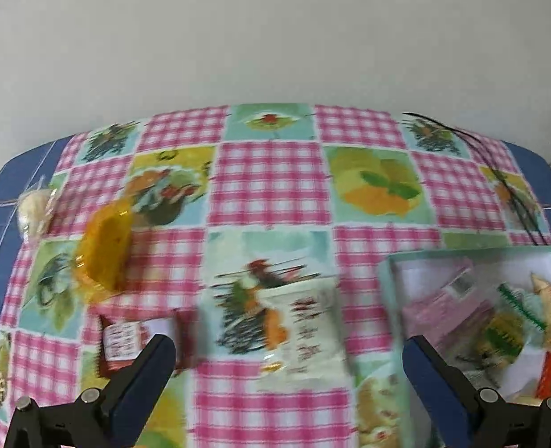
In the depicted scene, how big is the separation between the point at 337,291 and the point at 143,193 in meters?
0.232

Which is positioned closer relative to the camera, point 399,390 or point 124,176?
point 399,390

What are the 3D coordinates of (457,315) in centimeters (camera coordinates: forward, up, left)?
(16.9, -6.6, -14.1)

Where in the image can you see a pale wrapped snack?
(32,211)

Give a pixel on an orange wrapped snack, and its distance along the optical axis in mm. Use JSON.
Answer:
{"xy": [106, 247], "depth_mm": 208}

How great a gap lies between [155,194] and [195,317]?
14.8 centimetres

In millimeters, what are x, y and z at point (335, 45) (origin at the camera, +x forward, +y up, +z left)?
(311, 248, -77)

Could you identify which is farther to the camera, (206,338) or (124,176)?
(124,176)

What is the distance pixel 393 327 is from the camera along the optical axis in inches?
7.19

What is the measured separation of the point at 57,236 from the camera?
0.262 meters

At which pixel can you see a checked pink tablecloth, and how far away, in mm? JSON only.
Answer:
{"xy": [270, 185], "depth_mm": 286}

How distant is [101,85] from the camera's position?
1.088 feet

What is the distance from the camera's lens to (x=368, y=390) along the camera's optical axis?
17.5 centimetres

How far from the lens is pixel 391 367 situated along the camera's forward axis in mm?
184

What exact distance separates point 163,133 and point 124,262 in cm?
20.1

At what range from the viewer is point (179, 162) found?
0.311 m

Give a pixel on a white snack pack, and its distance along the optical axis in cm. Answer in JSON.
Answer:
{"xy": [301, 332], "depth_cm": 18.6}

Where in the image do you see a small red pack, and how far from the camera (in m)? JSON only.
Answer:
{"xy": [128, 341], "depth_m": 0.175}

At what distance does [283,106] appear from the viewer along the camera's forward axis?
1.221 feet

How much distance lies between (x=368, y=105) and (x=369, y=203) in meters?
0.200

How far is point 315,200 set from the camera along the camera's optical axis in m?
0.275

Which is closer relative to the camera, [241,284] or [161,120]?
[241,284]
